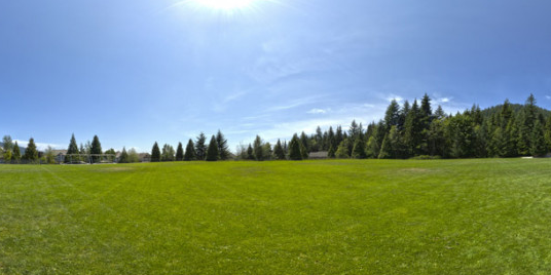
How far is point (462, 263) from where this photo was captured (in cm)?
1059

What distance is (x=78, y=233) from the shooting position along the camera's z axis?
11320 mm

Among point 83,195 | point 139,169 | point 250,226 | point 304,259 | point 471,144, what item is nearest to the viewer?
point 304,259

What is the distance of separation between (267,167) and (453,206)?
21.2 m

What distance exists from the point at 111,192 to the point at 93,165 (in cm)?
2252

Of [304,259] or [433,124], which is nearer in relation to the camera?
[304,259]

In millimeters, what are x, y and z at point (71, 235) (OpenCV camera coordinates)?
(-7018, 3389, 11066)

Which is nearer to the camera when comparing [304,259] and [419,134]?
[304,259]

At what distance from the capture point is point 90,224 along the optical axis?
1238cm

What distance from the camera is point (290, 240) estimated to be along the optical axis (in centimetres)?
1235

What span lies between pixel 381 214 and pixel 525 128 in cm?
8863

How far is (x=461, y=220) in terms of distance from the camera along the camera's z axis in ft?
46.9

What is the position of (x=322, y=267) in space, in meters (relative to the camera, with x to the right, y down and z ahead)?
(1.27, 3.77, 10.24)

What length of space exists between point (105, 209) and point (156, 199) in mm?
2990

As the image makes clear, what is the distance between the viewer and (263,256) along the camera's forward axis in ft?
35.9

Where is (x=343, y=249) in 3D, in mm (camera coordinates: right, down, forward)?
(2097, 3654, 11555)

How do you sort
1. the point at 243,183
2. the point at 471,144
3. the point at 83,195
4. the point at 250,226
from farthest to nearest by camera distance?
1. the point at 471,144
2. the point at 243,183
3. the point at 83,195
4. the point at 250,226

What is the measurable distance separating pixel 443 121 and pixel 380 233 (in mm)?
75336

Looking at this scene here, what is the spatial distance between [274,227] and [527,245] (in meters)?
7.87

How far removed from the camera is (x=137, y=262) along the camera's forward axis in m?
9.77

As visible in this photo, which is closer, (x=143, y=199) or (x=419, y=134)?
(x=143, y=199)

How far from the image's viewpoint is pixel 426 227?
13609 mm

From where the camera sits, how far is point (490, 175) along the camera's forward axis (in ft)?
79.1
